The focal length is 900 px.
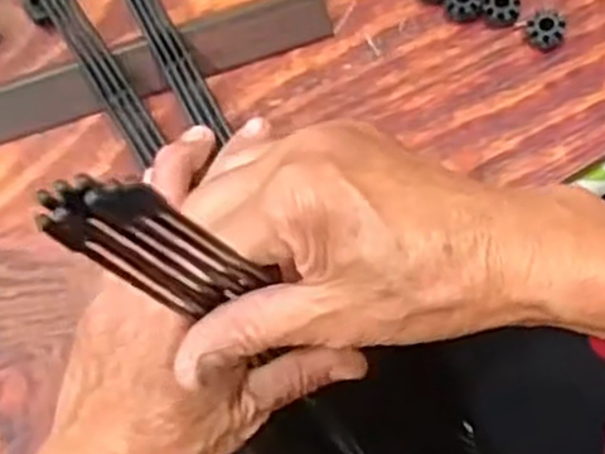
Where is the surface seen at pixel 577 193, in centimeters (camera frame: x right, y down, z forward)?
(9.8, -1.2, 30.7)

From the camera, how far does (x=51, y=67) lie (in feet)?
1.607

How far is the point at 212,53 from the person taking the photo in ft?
1.548

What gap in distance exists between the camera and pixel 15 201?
0.473 meters

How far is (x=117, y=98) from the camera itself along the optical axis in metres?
0.457

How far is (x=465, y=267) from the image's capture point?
284 mm

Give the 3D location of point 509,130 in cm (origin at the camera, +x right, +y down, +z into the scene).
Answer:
(10.3, -4.8, 43.1)

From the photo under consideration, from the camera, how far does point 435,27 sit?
0.455 m

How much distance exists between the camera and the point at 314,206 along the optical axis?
11.17 inches

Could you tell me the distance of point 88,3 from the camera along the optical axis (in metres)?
0.504

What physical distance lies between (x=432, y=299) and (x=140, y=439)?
0.151 meters

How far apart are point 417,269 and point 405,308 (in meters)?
0.014

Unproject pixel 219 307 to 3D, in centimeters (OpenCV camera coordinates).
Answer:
(-2.6, 2.7, 30.9)

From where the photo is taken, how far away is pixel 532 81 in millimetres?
435
